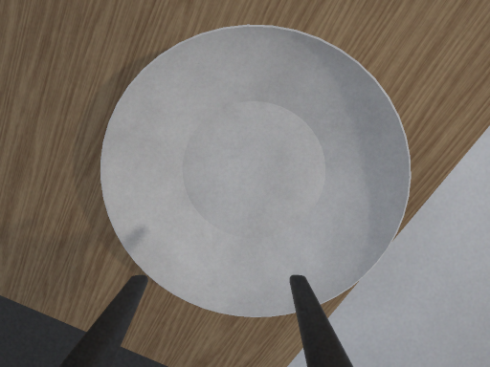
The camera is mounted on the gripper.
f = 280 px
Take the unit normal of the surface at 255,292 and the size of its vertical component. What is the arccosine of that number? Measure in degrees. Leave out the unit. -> 54
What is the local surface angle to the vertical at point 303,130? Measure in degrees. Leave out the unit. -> 89
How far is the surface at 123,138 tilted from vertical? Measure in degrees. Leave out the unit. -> 32
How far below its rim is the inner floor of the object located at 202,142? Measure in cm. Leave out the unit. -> 5.4
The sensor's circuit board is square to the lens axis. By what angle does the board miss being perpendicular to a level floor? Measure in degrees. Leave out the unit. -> 71
